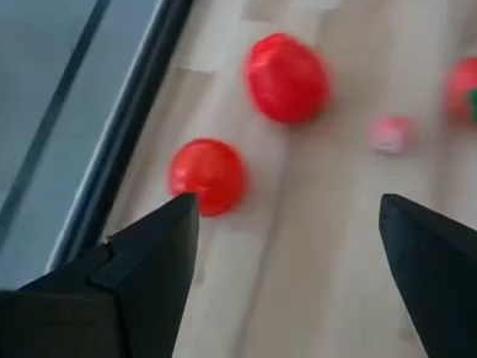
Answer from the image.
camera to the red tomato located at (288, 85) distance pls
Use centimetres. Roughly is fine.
approximately 26cm
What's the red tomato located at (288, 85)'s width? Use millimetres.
approximately 61mm
